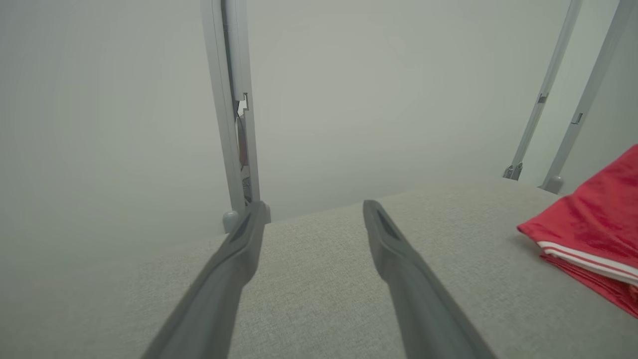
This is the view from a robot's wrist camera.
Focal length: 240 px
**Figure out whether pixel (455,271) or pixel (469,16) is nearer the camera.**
Going with pixel (455,271).

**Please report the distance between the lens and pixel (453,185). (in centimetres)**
Approximately 48.9 cm.

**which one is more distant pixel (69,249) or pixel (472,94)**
I think pixel (472,94).

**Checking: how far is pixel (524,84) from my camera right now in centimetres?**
Around 77.0 cm.

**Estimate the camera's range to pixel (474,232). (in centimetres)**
It's about 32.1 cm away.

